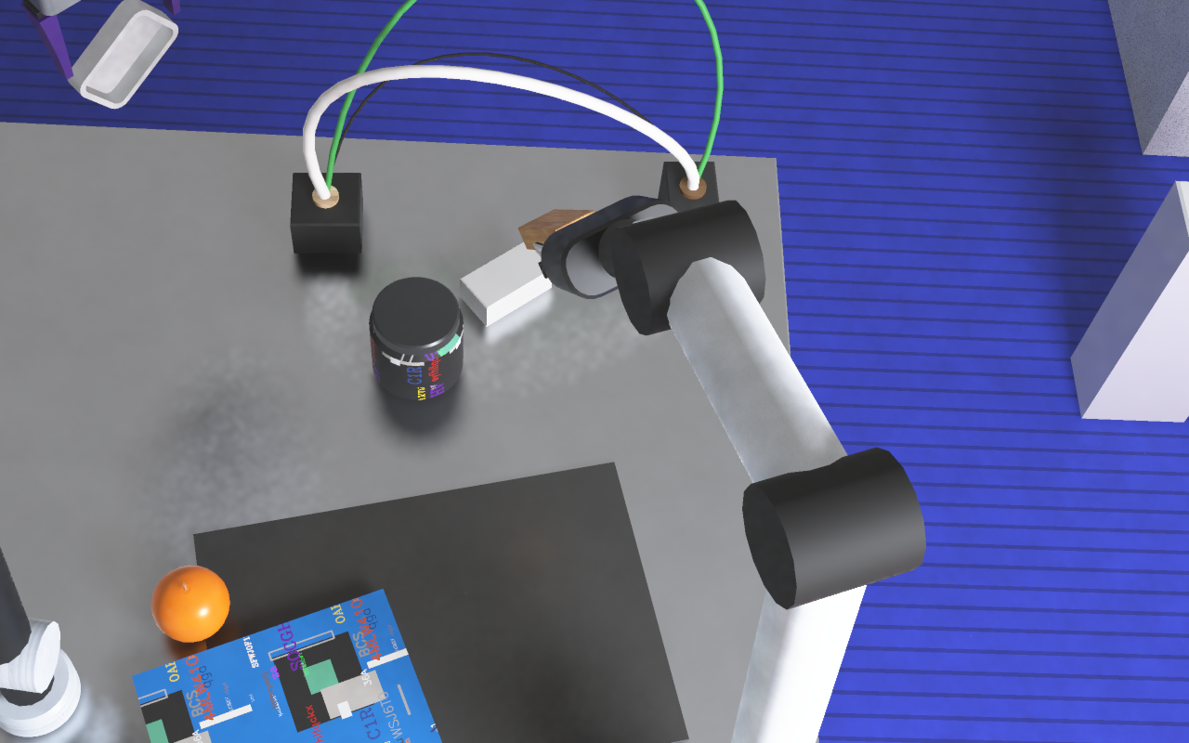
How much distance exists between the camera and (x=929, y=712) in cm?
237.7

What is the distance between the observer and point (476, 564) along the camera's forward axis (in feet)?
4.95

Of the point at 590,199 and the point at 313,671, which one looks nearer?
the point at 313,671

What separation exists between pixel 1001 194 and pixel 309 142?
5.452 feet

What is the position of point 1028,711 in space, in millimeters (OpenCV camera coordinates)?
(634, 497, 2389)

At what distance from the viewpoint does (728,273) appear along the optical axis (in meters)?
1.01

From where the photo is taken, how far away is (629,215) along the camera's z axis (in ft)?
3.83

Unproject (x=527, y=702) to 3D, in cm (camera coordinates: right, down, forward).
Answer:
(-5.9, 29.2, 144.2)

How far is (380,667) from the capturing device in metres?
1.43

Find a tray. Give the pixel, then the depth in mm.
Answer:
[123,53], 1418 mm

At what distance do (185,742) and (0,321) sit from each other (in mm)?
492

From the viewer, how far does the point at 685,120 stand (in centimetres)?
294.0

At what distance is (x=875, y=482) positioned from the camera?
0.89 metres

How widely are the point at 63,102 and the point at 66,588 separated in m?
1.61

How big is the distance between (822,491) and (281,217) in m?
0.96

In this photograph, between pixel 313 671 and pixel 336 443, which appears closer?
pixel 313 671

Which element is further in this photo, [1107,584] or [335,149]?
[1107,584]

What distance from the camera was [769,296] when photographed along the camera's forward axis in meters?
1.69
